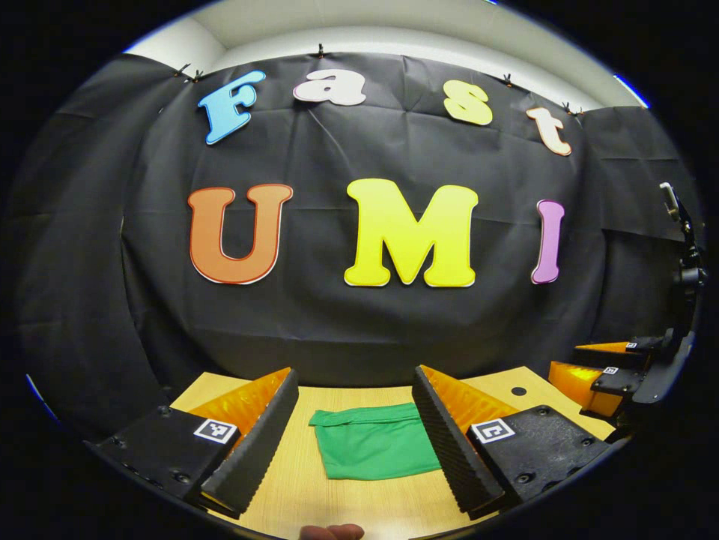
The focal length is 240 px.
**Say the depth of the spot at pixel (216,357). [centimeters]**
54.5

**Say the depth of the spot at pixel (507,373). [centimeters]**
57.7

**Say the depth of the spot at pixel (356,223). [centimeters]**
54.3

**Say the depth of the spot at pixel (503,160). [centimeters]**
54.2

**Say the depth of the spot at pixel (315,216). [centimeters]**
53.8

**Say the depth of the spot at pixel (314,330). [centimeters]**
55.2

